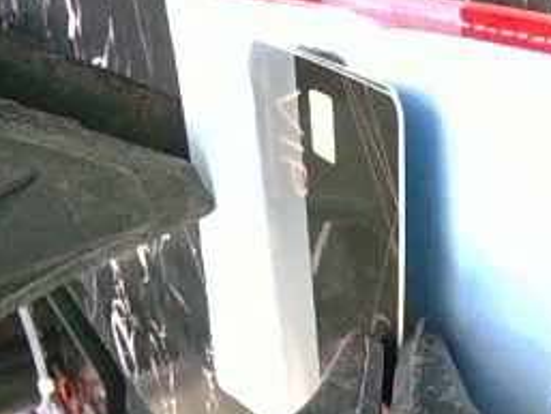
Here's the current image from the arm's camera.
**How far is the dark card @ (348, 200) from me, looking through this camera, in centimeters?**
15.2 cm from the camera.

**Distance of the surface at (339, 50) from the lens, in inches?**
Looks like 6.0 in.

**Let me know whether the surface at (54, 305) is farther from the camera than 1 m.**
No.

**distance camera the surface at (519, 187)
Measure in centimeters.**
11.5 cm from the camera.

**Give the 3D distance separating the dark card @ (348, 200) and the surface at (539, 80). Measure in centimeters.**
About 4.8 cm.

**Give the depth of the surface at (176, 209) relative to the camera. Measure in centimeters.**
I'd say 20.4 cm.

